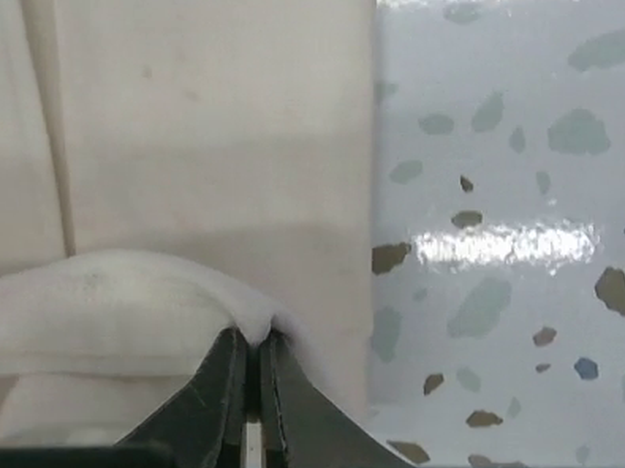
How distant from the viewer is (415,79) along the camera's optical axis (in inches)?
8.42

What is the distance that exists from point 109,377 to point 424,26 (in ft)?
0.50

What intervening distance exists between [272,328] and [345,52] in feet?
0.34

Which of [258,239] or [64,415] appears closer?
[64,415]

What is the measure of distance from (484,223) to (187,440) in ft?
0.55

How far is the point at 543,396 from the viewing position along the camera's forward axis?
0.788 ft

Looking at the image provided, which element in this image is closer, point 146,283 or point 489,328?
point 146,283

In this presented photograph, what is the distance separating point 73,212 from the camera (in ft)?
0.74

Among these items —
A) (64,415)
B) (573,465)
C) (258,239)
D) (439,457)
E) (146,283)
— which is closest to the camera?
(573,465)

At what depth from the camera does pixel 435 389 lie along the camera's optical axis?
0.24 m

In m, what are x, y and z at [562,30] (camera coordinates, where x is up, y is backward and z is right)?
(0.065, -0.209, 0.079)

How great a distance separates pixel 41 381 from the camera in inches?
7.84

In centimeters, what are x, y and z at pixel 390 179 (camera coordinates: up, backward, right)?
(1.9, -22.2, 2.7)

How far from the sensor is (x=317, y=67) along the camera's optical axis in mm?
213

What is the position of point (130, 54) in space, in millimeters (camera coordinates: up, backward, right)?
(62, -214, -63)

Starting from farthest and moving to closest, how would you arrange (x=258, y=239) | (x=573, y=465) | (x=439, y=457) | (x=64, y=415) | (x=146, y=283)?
(x=439, y=457), (x=258, y=239), (x=64, y=415), (x=146, y=283), (x=573, y=465)

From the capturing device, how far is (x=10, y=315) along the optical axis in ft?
0.63

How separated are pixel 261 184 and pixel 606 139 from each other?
11.7 cm

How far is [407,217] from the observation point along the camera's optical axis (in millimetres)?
225

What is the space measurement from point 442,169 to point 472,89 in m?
0.03

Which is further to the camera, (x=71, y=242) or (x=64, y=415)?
(x=71, y=242)

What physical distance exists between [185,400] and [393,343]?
0.15 meters

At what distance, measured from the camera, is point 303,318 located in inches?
9.06
